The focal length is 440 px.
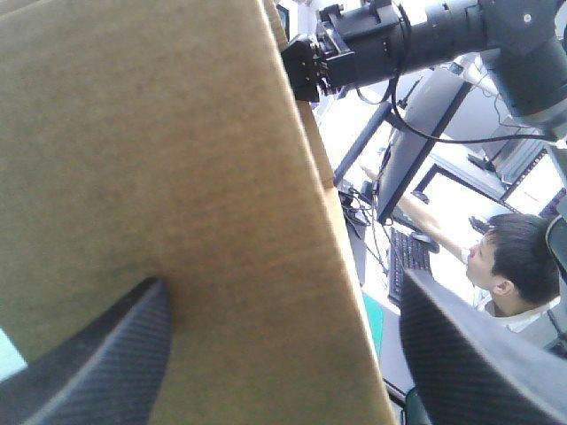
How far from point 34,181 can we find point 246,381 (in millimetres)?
78

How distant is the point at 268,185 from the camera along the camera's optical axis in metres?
0.106

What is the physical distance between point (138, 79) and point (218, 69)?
18 millimetres

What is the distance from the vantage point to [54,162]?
0.341 ft

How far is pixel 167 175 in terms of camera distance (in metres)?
0.105

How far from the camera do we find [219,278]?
0.115 m

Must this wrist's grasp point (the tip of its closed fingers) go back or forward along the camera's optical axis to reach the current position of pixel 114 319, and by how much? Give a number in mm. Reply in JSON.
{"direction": "back", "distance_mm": 28}

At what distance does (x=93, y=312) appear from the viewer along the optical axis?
11.7cm

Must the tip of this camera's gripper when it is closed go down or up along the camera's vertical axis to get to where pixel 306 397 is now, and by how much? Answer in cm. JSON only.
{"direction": "down", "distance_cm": 2.9}

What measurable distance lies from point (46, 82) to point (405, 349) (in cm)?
10.8

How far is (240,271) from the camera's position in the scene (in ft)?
0.375

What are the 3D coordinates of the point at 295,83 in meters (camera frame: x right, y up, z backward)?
(0.016, 0.109, -0.447)

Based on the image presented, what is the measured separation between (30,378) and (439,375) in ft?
0.259

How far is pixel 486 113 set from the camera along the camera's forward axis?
270.7cm

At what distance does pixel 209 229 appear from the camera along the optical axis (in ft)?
0.362

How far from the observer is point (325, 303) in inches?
4.61

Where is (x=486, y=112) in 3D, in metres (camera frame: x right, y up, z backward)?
(1.266, 0.478, -2.705)

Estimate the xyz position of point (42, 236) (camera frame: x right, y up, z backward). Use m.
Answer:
(-0.059, -0.012, -0.110)

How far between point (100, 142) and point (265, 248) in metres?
0.047

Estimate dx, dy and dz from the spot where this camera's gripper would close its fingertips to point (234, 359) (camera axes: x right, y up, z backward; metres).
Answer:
(-0.014, -0.016, -0.004)

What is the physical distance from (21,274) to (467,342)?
106 millimetres

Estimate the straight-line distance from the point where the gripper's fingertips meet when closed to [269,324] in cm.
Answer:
0.7
